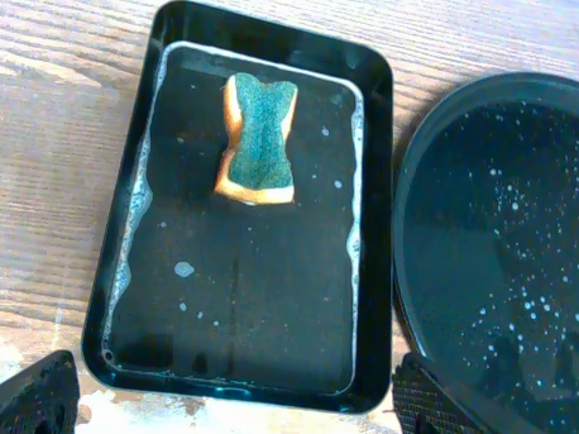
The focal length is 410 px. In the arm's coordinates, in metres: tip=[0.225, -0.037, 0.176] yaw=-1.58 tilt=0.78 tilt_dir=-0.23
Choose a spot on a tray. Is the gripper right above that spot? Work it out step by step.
Tray: pixel (114, 279)
Spot straight below the gripper: (174, 361)
Gap right in the picture ≈ -0.042 m
Gap up in the picture ≈ 0.051 m
Picture right, in the arm's axes = (cos(yaw), sin(yaw)) = (cos(-1.58), sin(-1.58)) = (-0.009, -1.000)
Picture up, in the arm's axes = (-sin(yaw), cos(yaw)) = (1.000, -0.009)
Move = gap right × picture right + gap up × picture up = -0.042 × (-0.009, -1.000) + 0.051 × (1.000, -0.009) = (0.051, 0.042) m
New position = tip + move = (0.225, -0.037) + (0.051, 0.042) = (0.276, 0.005) m
Distance to move = √(0.051² + 0.042²) = 0.066 m
Lined up (within 0.02 m)? 0.066 ≥ 0.02, so no
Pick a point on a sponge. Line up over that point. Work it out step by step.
Sponge: pixel (259, 139)
Spot straight below the gripper: (174, 361)
Gap right in the picture ≈ 0.049 m
Gap up in the picture ≈ 0.149 m
Picture right, in the arm's axes = (cos(yaw), sin(yaw)) = (cos(-1.58), sin(-1.58)) = (-0.009, -1.000)
Picture up, in the arm's axes = (-sin(yaw), cos(yaw)) = (1.000, -0.009)
Move = gap right × picture right + gap up × picture up = 0.049 × (-0.009, -1.000) + 0.149 × (1.000, -0.009) = (0.149, -0.050) m
New position = tip + move = (0.225, -0.037) + (0.149, -0.050) = (0.374, -0.087) m
Distance to move = √(0.149² + (-0.050)²) = 0.157 m
Lined up before the move (within 0.02 m)? 0.157 ≥ 0.02, so no
